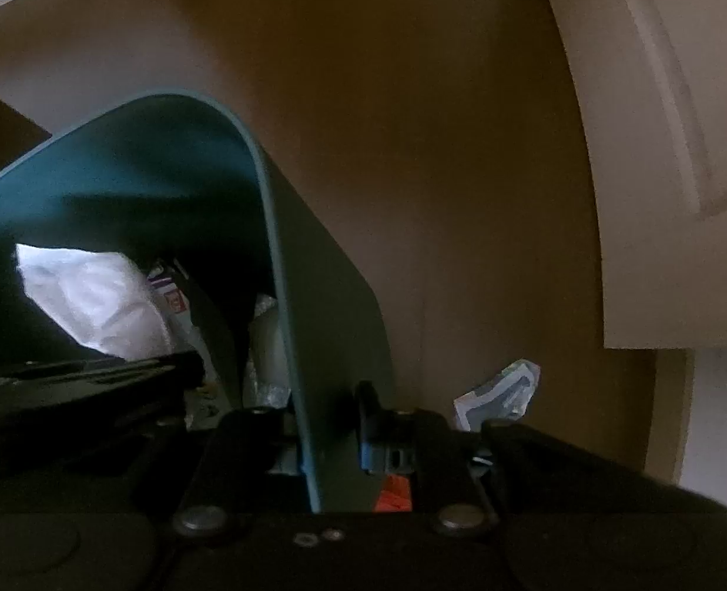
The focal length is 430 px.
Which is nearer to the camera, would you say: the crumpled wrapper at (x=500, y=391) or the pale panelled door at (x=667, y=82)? the pale panelled door
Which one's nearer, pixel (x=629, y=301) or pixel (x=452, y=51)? pixel (x=629, y=301)
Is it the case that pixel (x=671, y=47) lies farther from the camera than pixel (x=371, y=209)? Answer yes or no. no
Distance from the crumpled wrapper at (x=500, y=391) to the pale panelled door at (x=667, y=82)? 44.9 centimetres
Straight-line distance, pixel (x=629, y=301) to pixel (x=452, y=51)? 46.5 centimetres
